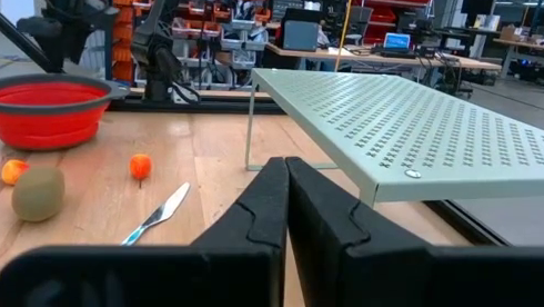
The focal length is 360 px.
sideways alignment to the teal-and-white handle = left by 12.8 centimeters
sideways alignment to the olive-brown oval fruit at (x=38, y=191) = left by 22.7 centimeters
TCP approach distance the teal-and-white handle = 19.8 centimeters
the olive-brown oval fruit at (x=38, y=191) depth along approach from fingertips = 21.4 centimeters
